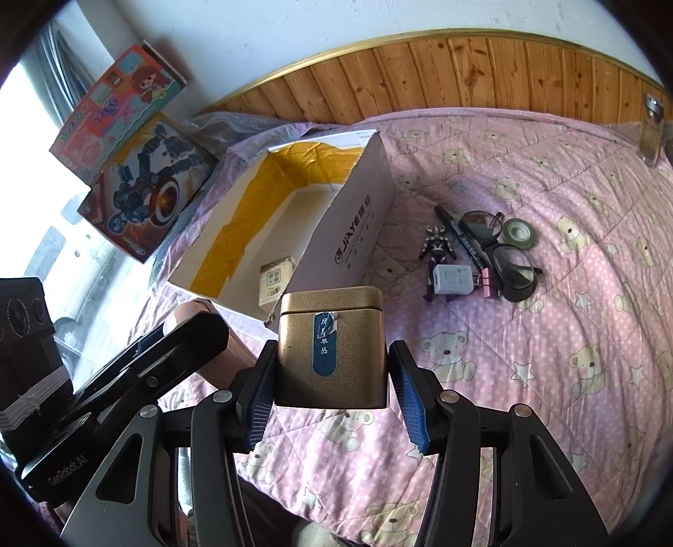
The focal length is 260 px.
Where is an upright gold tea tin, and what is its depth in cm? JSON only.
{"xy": [332, 349], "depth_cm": 10.0}
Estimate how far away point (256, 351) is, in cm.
34.6
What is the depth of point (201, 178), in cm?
76.3
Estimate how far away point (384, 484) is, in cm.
19.1
